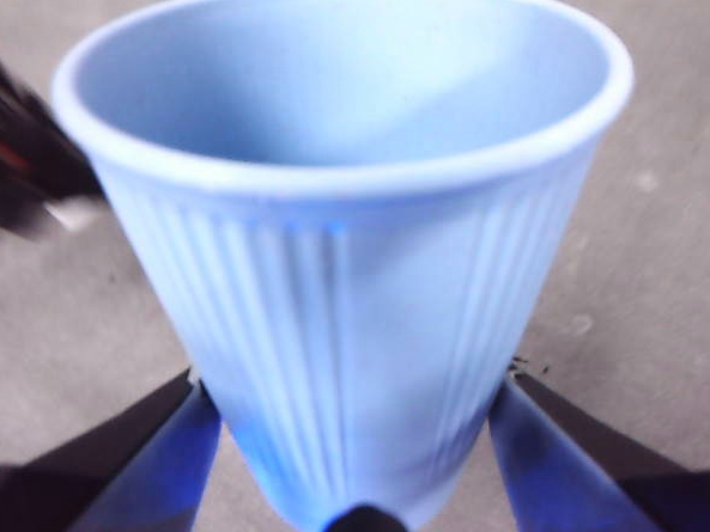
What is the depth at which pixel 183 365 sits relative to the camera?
13.80 inches

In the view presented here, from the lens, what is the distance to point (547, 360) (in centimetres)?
34.8

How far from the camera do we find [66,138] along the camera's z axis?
8.74 inches

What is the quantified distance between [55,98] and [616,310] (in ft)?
1.214

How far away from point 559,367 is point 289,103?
0.288 meters

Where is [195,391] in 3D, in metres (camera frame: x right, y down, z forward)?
(-0.031, 0.025, 0.107)

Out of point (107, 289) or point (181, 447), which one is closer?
point (181, 447)

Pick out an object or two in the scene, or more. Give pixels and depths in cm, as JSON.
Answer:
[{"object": "cup", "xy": [347, 254], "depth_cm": 5.9}]

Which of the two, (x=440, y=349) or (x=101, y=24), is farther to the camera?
(x=101, y=24)

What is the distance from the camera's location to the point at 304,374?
2.98 inches

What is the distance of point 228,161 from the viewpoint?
114 millimetres

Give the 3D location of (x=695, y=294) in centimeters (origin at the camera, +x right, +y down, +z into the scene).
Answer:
(23.3, 2.0, 37.2)

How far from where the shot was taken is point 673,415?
33.1cm

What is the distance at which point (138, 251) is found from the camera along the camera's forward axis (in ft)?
0.245

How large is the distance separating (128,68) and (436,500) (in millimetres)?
105

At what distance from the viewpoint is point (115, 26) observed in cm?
8.6

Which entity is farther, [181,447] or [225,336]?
[181,447]

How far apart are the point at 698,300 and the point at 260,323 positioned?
389 mm
